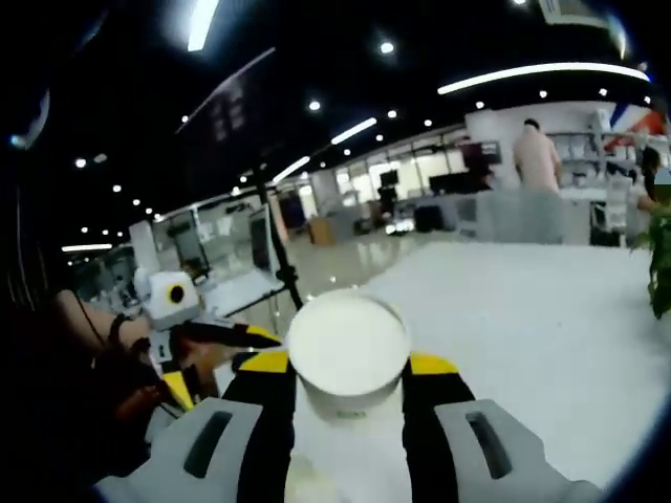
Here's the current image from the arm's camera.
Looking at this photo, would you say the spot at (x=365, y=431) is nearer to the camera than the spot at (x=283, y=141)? Yes
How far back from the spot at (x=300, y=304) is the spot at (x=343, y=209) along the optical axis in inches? 181.2 inches
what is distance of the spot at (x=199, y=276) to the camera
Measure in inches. 68.5 inches
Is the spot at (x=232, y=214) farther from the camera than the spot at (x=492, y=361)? Yes
